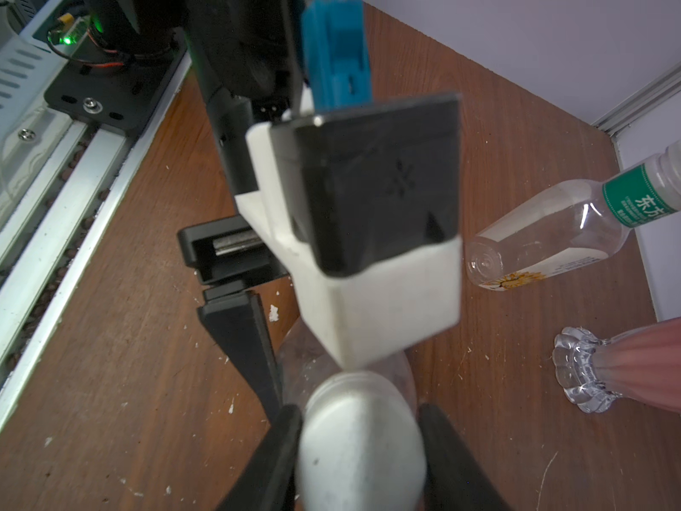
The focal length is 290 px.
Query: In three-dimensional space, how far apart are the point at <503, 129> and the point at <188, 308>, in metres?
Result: around 0.515 metres
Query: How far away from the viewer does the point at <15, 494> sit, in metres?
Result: around 0.176 metres
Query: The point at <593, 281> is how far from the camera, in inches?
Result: around 16.8 inches
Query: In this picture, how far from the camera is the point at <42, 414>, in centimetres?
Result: around 19.0 centimetres
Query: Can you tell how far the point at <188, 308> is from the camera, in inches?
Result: around 9.4 inches
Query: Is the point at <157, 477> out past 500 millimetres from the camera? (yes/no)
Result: no
